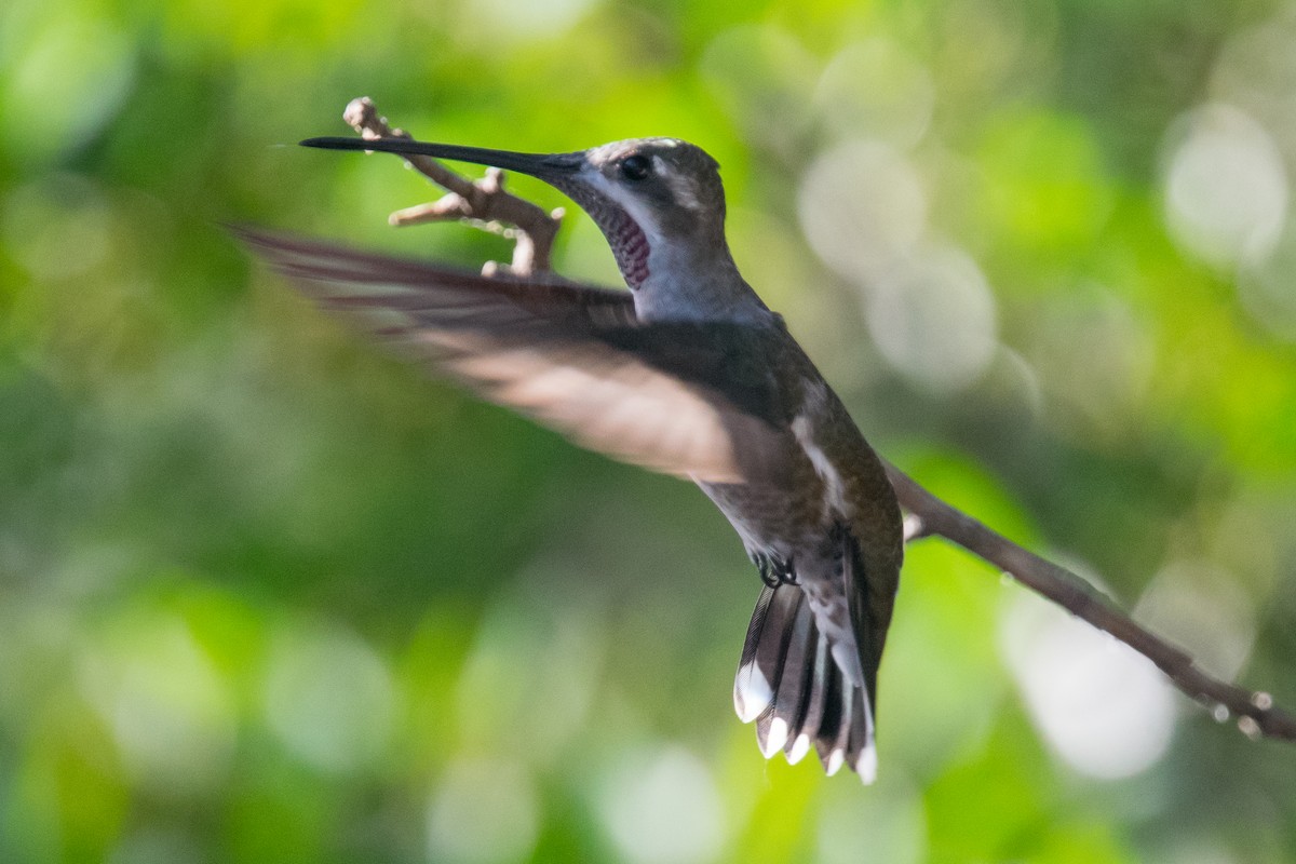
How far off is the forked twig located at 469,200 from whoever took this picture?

Close to 27.9 cm.

